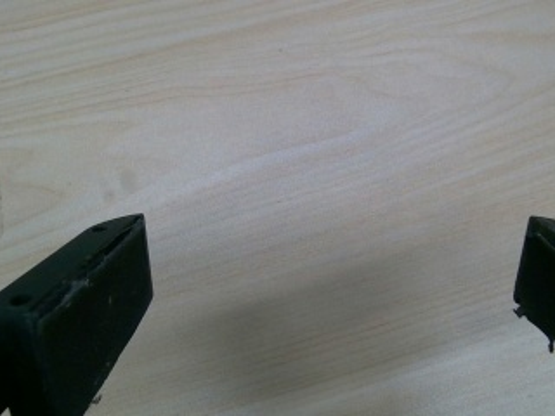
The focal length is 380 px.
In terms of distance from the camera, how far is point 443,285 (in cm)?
13.1

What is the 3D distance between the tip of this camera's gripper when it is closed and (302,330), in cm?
3.9

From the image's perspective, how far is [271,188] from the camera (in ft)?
0.472

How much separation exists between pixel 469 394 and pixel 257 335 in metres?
0.073

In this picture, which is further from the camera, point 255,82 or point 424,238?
point 255,82

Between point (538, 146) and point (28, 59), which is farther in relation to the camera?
point (28, 59)

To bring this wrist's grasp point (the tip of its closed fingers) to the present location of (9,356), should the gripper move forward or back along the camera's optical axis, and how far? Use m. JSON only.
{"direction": "back", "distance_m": 0.052}

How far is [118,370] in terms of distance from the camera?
0.130 meters

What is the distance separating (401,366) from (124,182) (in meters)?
0.121

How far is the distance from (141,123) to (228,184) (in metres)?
0.044

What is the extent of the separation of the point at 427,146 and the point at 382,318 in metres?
0.069

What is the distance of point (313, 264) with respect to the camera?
0.444 ft

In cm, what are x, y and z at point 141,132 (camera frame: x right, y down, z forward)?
(-5.4, -3.0, 15.3)

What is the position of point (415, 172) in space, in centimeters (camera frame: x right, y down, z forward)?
(5.3, -1.4, 14.2)

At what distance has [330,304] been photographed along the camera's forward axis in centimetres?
13.1

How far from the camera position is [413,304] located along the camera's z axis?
13.0 cm

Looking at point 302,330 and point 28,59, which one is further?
point 28,59

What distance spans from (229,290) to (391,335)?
0.191 ft

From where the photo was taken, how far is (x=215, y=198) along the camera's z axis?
0.472ft

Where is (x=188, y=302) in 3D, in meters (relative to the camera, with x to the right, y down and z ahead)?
(-0.031, 0.033, 0.134)

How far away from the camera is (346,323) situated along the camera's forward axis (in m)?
0.129

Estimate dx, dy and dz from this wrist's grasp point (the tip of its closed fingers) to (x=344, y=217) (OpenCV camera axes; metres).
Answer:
(0.009, -0.004, 0.027)

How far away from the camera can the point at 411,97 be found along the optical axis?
151 millimetres

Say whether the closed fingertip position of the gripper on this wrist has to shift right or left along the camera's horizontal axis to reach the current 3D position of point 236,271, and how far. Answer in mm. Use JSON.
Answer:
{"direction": "left", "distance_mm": 30}

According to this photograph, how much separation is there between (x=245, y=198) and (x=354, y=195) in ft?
0.135
